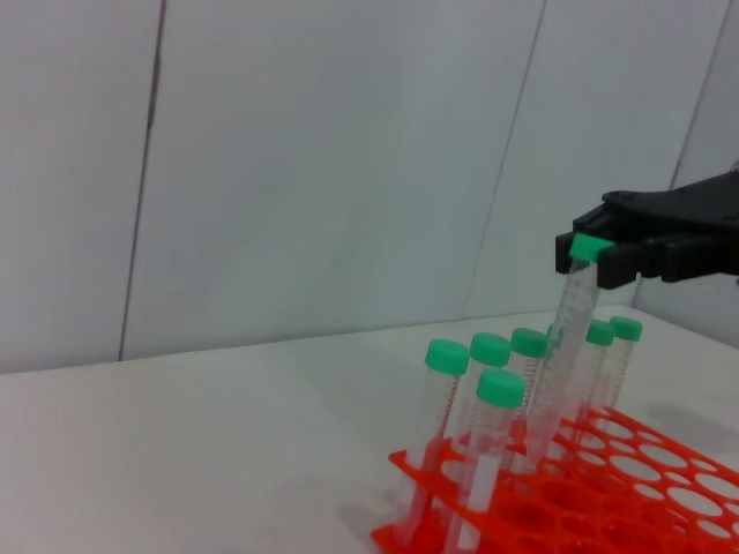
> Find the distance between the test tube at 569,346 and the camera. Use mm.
357 millimetres.
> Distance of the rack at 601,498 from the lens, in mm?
366 millimetres.
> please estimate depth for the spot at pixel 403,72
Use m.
0.61 metres.
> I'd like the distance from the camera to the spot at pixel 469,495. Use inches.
13 inches.
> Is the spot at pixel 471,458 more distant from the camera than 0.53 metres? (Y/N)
N.
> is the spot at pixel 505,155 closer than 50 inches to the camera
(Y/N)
Y.
